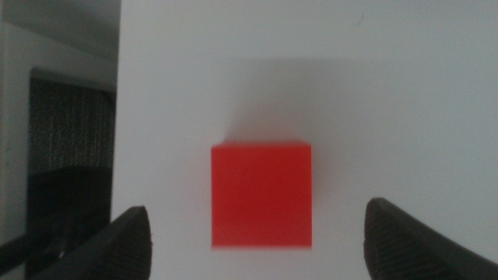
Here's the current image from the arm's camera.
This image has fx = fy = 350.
[request] With 0.04 metres more along my pointing direction, would I still be short of the red cube?
[reply] Yep.
